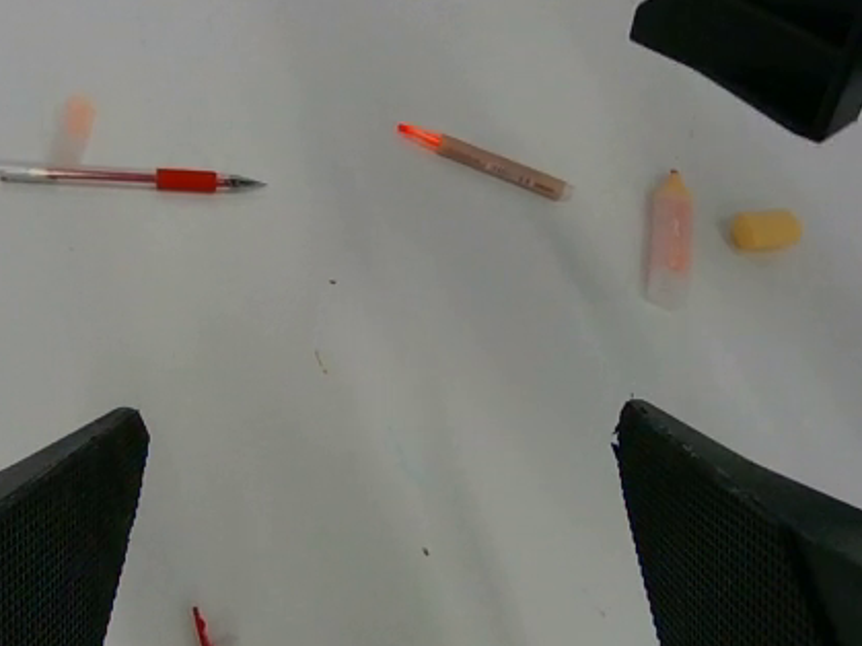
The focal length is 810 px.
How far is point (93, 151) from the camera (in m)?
0.403
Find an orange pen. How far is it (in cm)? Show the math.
Location: (447, 145)
Opposite edges: (400, 127), (570, 195)
Apparent span = √((570 - 400)² + (195 - 127)²) = 183 px
Actual span ≈ 10.6 cm
Distance from the camera = focal length · actual span / apparent span = 810 · 10.6 / 183 = 46.9 cm
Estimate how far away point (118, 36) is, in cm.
44.7
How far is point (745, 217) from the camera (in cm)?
48.7
